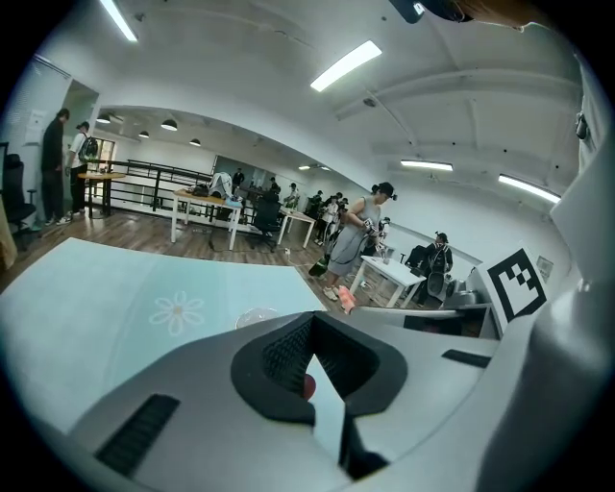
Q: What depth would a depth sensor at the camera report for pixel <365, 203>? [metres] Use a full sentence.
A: Looking through the camera, pixel <365, 203> is about 1.59 m away.
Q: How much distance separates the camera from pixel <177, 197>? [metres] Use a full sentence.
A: The range from the camera to pixel <177, 197> is 1.48 m.
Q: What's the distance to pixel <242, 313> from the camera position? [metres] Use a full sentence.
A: The distance between the lens and pixel <242, 313> is 0.39 m.
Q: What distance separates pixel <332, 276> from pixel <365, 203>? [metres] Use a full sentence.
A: Measured in 3D, the distance from pixel <332, 276> to pixel <365, 203> is 1.03 m.
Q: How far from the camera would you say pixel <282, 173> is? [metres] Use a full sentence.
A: The distance from the camera to pixel <282, 173> is 4.88 m.
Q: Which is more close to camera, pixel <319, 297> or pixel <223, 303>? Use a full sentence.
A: Comparing how far pixel <319, 297> and pixel <223, 303> are from the camera, the nearer is pixel <223, 303>.
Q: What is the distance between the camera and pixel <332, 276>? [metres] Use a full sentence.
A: The image puts pixel <332, 276> at a depth of 1.92 m.
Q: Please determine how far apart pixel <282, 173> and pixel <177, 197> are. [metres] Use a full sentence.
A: The estimated distance from pixel <177, 197> to pixel <282, 173> is 4.00 m.
